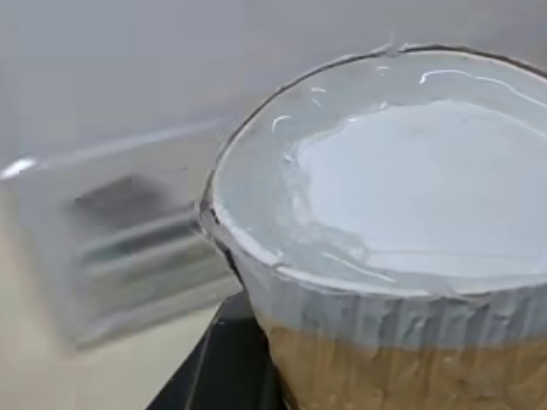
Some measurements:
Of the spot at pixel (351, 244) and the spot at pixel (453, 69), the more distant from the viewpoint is the spot at pixel (453, 69).
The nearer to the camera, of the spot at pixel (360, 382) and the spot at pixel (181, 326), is the spot at pixel (360, 382).
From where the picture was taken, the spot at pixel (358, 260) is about 6.4 centimetres away.
